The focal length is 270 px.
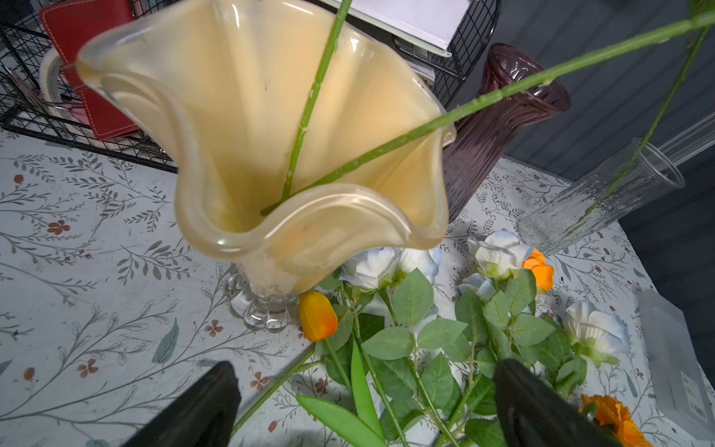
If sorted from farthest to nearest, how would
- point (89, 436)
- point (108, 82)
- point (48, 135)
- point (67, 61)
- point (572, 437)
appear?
point (48, 135) > point (67, 61) > point (89, 436) > point (108, 82) > point (572, 437)

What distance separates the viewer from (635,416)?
1.203 feet

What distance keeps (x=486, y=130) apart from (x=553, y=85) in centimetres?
8.3

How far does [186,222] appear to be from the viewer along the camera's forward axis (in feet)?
0.239

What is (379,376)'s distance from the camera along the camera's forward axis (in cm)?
28.0

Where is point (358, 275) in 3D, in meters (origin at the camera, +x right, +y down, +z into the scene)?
(0.002, 0.048, 0.270)

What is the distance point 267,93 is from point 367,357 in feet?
0.757

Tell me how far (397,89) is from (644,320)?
0.632 metres

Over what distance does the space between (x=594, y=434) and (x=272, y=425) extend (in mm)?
246

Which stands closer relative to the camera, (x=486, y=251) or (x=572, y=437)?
(x=572, y=437)

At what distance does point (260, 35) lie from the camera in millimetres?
143

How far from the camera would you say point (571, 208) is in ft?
1.322

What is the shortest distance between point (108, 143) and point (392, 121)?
323 millimetres

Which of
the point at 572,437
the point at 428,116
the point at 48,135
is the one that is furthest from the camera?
the point at 48,135

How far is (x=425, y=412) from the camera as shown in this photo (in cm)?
28.0

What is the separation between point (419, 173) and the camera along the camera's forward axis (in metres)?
0.116

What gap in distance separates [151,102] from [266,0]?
0.090m

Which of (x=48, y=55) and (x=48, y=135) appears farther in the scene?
(x=48, y=135)

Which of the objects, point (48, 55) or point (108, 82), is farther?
point (48, 55)

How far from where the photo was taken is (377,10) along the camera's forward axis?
0.196m

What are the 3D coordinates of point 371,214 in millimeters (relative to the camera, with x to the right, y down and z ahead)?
(5, -3, 94)

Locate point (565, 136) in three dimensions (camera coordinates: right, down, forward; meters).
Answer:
(0.470, -0.183, 0.591)

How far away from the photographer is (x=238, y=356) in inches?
9.92
